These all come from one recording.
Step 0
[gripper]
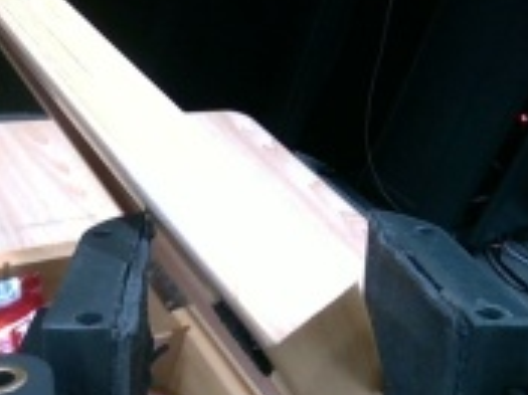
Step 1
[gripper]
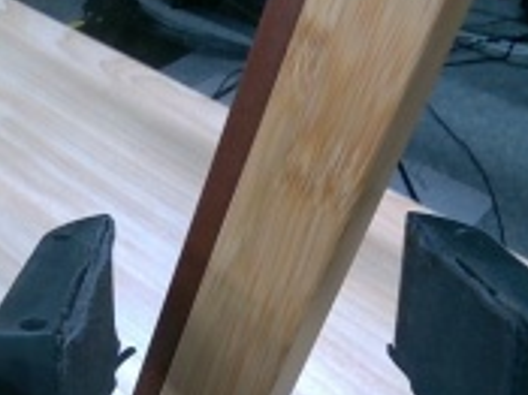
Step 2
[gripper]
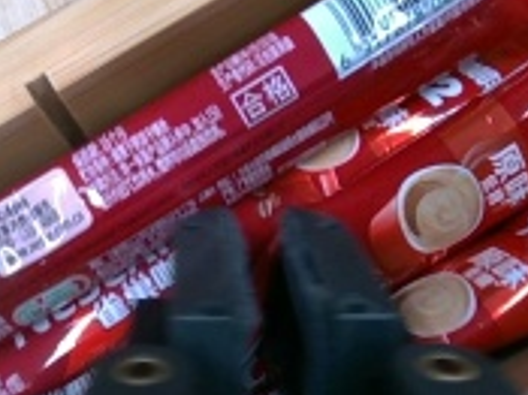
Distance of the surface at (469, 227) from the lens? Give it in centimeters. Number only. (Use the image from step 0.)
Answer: 180
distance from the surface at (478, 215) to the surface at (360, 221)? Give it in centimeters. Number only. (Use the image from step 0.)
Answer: 127
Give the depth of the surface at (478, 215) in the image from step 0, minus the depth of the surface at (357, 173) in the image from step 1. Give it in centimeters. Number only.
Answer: 170
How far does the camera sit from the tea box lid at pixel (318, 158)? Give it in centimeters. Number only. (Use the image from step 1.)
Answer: 9
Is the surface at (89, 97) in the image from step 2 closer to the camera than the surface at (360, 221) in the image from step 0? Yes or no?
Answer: yes
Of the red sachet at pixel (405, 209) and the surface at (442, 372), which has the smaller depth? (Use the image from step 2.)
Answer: surface at (442, 372)
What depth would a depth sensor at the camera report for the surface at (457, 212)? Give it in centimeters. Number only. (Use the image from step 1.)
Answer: 134
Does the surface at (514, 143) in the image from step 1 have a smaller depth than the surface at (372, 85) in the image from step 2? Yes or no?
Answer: no
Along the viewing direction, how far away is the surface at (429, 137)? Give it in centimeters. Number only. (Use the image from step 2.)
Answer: 11
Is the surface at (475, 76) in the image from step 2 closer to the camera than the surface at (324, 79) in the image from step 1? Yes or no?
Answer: no
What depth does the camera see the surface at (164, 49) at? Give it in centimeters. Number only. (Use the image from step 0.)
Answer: 155
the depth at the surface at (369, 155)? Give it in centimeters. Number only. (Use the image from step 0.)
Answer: 181
